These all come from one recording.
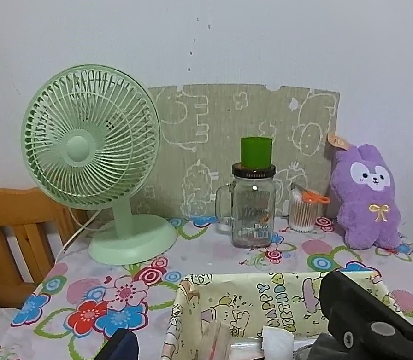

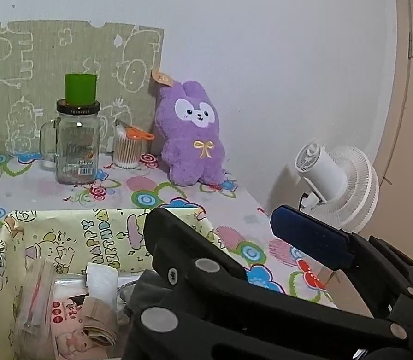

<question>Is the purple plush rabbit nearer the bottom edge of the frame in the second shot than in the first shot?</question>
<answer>no</answer>
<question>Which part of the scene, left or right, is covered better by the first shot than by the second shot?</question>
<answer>left</answer>
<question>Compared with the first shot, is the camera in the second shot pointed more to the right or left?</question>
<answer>right</answer>
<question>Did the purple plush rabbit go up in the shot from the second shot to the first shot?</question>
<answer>no</answer>
